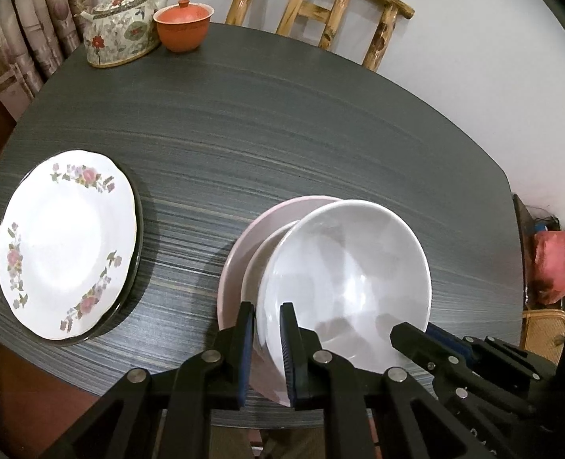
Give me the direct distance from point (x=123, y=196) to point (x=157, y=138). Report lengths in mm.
From point (x=123, y=196) to point (x=157, y=138) it is 98 mm.
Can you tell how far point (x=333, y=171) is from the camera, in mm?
In camera coordinates, point (x=333, y=171) has a depth of 288 mm.
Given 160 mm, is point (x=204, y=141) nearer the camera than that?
no
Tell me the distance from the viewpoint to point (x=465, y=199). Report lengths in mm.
The z-distance from the camera to point (x=465, y=199) is 381 mm.
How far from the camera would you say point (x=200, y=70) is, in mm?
The camera is separated from point (x=200, y=70) by 281 mm.
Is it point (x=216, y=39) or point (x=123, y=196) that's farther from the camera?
Measured from the camera, the farther of point (x=216, y=39) and point (x=123, y=196) is point (x=216, y=39).
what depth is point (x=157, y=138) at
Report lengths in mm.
Point (x=157, y=138) appears at a camera distance of 236 mm.
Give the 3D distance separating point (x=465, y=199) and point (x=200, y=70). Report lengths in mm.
The 3D distance between point (x=465, y=199) and point (x=200, y=70) comes to 514 mm.
